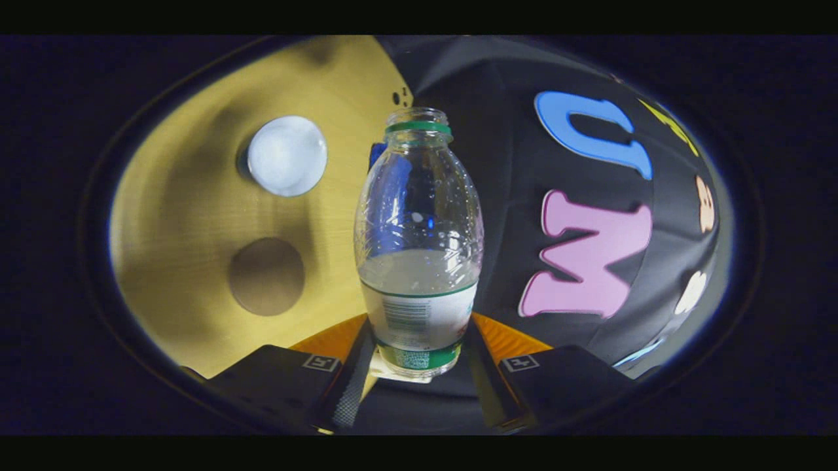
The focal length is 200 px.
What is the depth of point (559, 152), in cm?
31.1
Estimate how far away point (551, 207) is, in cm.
35.2
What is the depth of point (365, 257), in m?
0.093
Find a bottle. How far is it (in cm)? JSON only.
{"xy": [417, 216], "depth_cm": 8.2}
